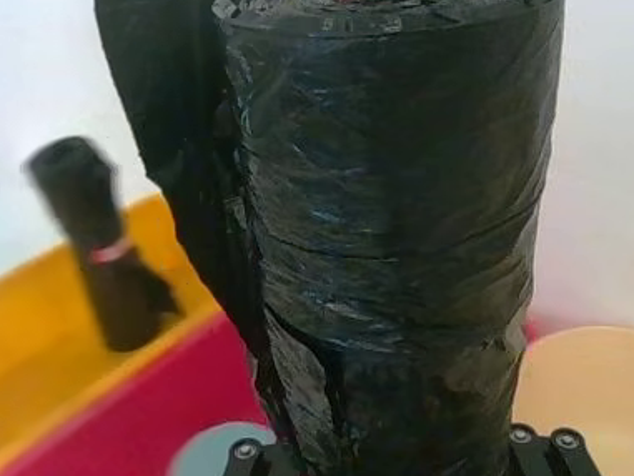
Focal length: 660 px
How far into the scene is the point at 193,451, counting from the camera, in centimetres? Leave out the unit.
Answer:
30.4
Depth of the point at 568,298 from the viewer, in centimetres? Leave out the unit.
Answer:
36.8
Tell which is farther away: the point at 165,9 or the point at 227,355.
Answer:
point at 227,355
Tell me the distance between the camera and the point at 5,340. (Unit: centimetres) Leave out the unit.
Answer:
50.7
